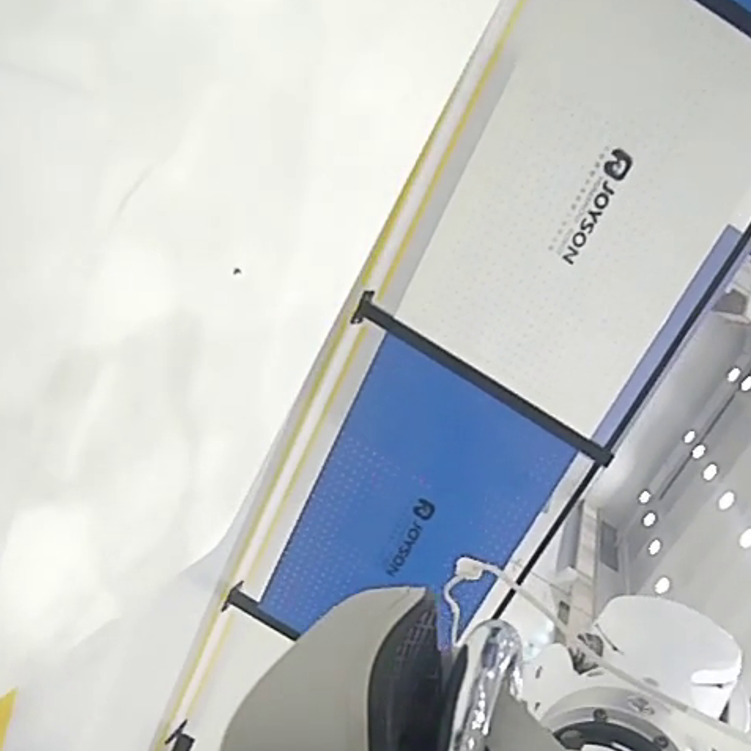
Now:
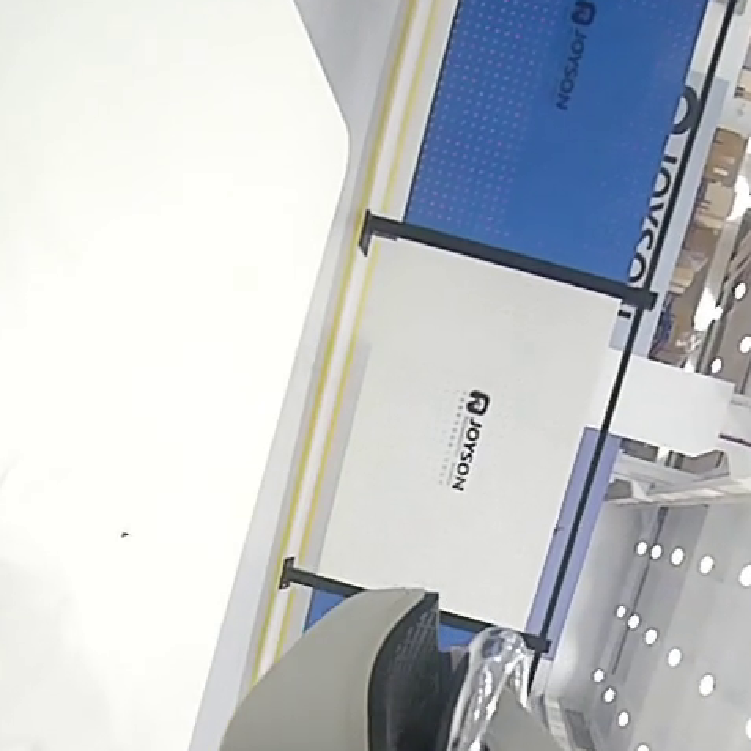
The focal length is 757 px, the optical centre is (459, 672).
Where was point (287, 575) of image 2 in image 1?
[362, 310]
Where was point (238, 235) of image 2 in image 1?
out of view
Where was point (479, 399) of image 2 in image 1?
[620, 160]
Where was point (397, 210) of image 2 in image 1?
out of view
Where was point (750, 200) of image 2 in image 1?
out of view
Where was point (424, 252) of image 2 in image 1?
out of view
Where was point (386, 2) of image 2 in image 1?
out of view
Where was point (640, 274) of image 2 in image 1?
out of view
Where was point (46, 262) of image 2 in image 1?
out of view
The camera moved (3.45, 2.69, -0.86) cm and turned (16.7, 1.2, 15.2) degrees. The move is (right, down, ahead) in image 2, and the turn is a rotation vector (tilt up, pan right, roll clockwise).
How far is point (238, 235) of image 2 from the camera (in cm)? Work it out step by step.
In image 1: out of view, so can't triangulate
Depth by eye ≈ 45.4 cm
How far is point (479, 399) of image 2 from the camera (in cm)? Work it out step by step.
In image 1: (620, 160)
Lens distortion: too large to triangulate
Depth by eye ≈ 323.1 cm
